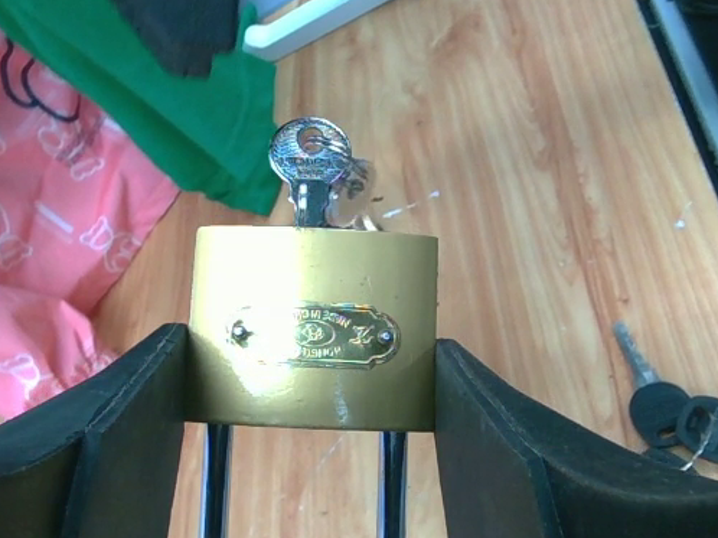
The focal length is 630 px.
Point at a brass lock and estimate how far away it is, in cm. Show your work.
Position in the image: (315, 296)
Edges: (189, 323), (435, 332)
Span in the image = √((435 - 189)² + (332 - 323)²) = 246 px
Physical span ≈ 5.5 cm
Depth = focal length × physical span / span in the image = 630 × 5.5 / 246 = 14.1 cm
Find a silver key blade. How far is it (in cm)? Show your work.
Position in the image: (646, 375)
Edges: (625, 325), (647, 383)
Span in the image = √((647 - 625)² + (383 - 325)²) = 62 px
Physical span ≈ 2.9 cm
Depth = focal length × physical span / span in the image = 630 × 2.9 / 62 = 29.5 cm
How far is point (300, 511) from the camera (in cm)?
37.5
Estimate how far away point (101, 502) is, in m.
0.08
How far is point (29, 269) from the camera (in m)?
0.55
